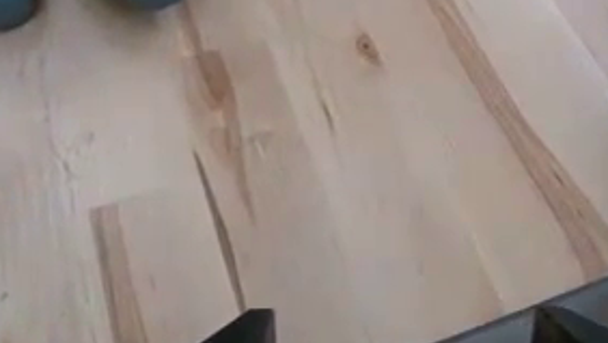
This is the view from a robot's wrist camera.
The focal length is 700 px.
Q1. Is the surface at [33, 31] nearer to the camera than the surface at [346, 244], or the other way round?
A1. The surface at [346, 244].

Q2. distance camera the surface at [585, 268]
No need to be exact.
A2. 0.25 m.

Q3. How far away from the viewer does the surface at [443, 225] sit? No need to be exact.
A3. 0.26 m.

